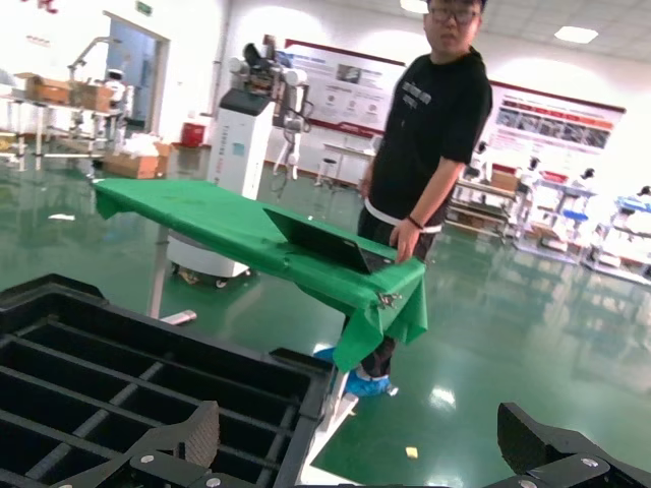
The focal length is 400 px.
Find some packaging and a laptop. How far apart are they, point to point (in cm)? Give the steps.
Packaging: pixel (46, 90), depth ≈ 382.5 cm
Laptop: pixel (340, 249), depth ≈ 112.0 cm
Gap across the image ≈ 315.9 cm
Depth gap = 382.5 - 112.0 = 270.5 cm
Straight-line distance = sqrt(gap across the image^2 + depth gap^2) = sqrt(315.9^2 + 270.5^2) = 415.9 cm
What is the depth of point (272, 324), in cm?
220.5
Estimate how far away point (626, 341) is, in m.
3.305
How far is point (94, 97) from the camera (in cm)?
429.9
